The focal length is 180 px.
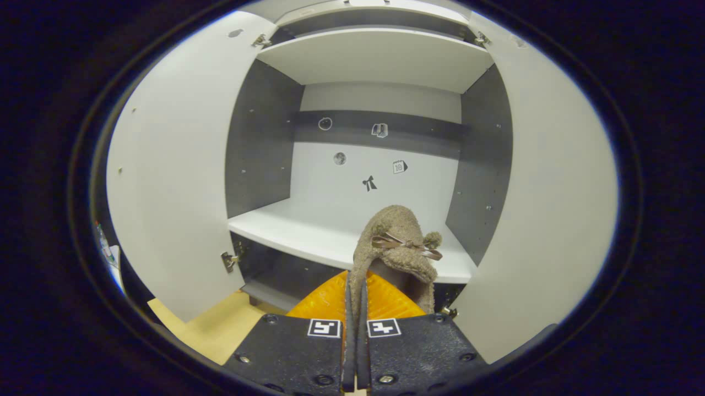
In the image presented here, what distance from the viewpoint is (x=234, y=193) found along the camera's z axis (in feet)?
1.05

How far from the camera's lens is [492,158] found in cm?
22.8

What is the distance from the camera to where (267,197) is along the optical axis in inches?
17.43

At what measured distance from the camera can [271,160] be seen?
0.42m

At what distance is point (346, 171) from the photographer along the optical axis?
49.3 centimetres

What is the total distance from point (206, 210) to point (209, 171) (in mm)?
82

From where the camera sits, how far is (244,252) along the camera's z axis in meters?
0.36

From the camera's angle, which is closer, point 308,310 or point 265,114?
point 308,310

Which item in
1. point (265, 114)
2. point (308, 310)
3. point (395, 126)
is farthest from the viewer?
point (395, 126)

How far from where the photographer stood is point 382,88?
406 millimetres

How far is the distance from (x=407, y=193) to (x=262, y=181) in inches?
15.31

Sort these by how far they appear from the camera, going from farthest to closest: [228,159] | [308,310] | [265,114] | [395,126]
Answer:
[395,126]
[265,114]
[228,159]
[308,310]

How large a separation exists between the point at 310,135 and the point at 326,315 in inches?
20.68

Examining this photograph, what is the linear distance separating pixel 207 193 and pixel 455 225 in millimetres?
542

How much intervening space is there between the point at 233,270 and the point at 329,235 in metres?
0.26

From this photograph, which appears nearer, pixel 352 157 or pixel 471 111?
pixel 471 111

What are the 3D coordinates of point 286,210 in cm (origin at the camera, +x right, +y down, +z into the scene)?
(-17.9, 2.5, 44.0)

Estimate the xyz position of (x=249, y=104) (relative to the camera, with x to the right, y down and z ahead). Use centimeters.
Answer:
(-23.4, -24.9, 28.3)

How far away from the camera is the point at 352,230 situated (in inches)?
14.44

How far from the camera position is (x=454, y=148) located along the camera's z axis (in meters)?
0.40

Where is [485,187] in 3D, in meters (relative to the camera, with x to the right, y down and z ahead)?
(0.236, -0.030, 0.252)

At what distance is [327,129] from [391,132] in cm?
18.7

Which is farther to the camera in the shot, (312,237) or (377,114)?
(377,114)
